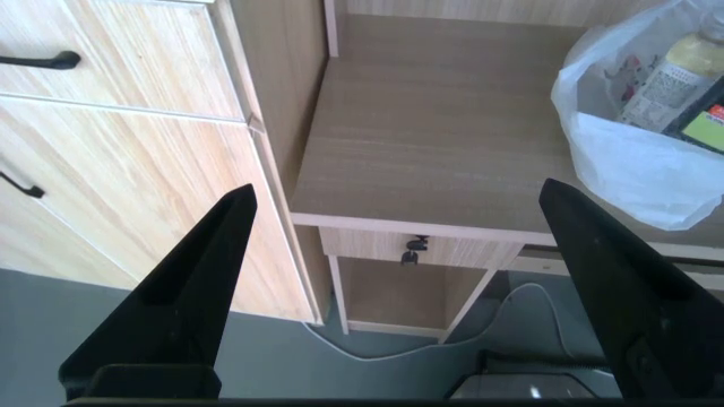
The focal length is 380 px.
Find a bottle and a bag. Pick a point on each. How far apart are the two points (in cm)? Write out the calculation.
Bottle: at (690, 69), depth ≈ 44.8 cm
Bag: at (654, 174), depth ≈ 42.2 cm
Difference in the image plane ≈ 14.6 cm
Depth difference = 44.8 - 42.2 = 2.6 cm
Distance = sqrt(difference in the image plane^2 + depth difference^2) = sqrt(14.6^2 + 2.6^2) = 14.8 cm
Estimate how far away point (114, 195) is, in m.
0.59
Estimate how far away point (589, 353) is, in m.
1.07
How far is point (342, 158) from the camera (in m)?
0.53
